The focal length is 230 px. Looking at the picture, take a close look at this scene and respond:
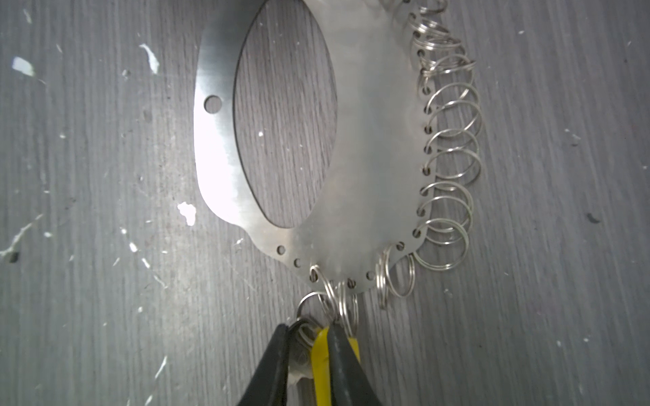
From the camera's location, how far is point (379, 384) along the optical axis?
0.344ft

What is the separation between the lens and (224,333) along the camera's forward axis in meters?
0.104

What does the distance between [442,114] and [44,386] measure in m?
0.220

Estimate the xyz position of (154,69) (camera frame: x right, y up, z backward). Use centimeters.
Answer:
(-7.7, 6.4, -11.3)

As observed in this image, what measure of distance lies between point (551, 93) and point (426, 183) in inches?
3.37

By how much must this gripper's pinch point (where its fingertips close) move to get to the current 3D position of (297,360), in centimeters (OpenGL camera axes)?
(-0.5, -1.5, -0.8)

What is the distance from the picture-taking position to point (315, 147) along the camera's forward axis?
0.372ft

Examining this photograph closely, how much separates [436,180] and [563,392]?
11.1 cm

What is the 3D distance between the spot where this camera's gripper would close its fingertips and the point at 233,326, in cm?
3.5

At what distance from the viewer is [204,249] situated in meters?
0.106

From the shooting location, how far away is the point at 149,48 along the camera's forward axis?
0.114 m

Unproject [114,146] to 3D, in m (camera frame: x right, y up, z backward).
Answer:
(-0.094, 0.027, -0.109)

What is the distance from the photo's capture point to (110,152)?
109 millimetres

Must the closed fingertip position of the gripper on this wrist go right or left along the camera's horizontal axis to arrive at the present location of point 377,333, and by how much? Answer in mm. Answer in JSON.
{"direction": "right", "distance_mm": 33}

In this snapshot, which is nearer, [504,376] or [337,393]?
[337,393]

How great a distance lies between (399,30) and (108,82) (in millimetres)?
150

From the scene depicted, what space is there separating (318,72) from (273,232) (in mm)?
80

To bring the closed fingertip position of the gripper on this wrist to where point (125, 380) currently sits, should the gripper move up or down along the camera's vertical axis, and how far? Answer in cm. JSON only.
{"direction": "down", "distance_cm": 2.2}

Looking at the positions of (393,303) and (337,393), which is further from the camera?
(393,303)

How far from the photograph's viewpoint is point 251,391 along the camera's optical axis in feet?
0.210

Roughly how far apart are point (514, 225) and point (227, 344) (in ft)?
0.492

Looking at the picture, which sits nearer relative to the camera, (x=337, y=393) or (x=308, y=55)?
(x=337, y=393)

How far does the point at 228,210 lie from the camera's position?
10.8 centimetres

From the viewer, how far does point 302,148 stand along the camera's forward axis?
11.3 cm

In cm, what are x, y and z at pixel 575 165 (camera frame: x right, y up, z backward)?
(13.9, 2.0, -11.9)
